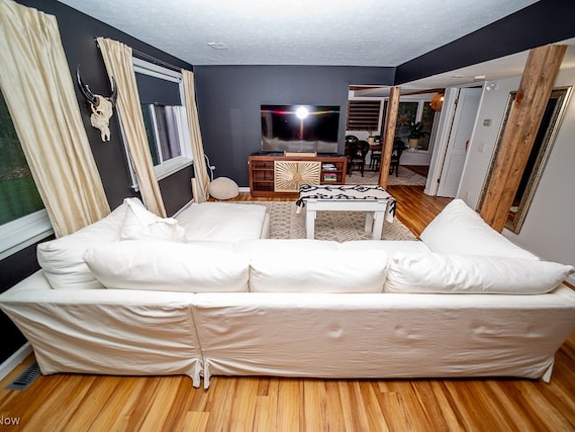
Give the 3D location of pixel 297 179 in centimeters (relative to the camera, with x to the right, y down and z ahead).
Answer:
(19, -69, 462)

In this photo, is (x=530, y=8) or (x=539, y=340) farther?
(x=530, y=8)

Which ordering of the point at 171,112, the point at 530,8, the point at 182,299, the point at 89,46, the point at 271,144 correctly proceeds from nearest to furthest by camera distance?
the point at 182,299 → the point at 530,8 → the point at 89,46 → the point at 171,112 → the point at 271,144

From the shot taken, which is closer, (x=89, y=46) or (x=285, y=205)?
(x=89, y=46)

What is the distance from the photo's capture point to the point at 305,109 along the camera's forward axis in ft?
14.9

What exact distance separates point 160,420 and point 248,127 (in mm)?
4353

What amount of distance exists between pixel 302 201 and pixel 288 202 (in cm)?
157

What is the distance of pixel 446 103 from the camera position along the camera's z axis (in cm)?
440

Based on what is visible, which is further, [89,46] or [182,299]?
[89,46]

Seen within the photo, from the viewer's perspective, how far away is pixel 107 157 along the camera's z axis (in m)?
2.34

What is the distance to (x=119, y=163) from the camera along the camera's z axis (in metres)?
2.49

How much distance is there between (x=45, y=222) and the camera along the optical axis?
1.77 meters

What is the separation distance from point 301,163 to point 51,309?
3867 mm

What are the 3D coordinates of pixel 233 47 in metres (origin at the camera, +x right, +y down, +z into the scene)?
(-0.68, -2.14, 3.11)

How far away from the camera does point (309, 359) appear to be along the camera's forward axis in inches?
53.7

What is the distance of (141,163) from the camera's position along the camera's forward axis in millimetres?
2622

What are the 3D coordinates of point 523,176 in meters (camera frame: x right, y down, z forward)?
(2.76, -0.46, 2.87)

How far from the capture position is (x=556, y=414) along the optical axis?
4.28 feet

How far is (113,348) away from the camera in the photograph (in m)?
1.34

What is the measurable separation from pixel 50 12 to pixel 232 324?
2.54 metres

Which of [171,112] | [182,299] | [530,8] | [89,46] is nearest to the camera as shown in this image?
[182,299]

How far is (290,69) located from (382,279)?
4.22 m

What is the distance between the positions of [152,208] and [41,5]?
178 cm
